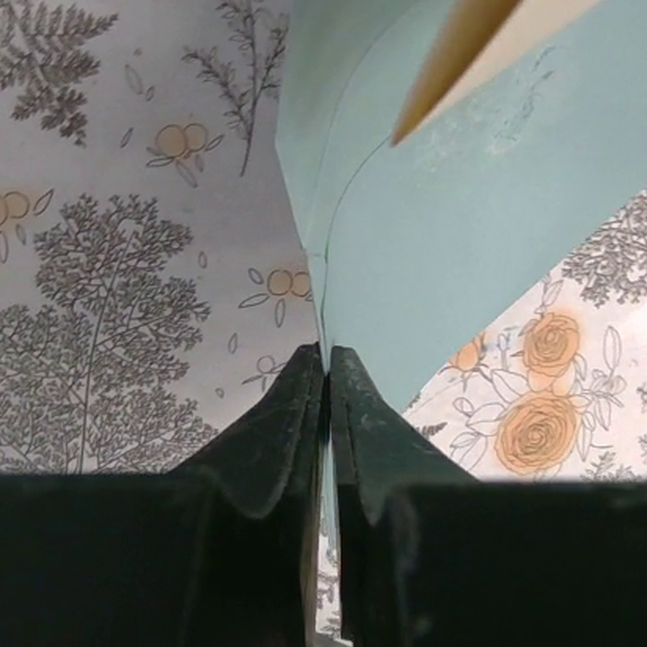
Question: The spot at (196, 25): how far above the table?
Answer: Its height is 0.0 cm.

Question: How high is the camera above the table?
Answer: It's 22.8 cm up.

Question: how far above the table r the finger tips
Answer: The tips are 9.4 cm up.

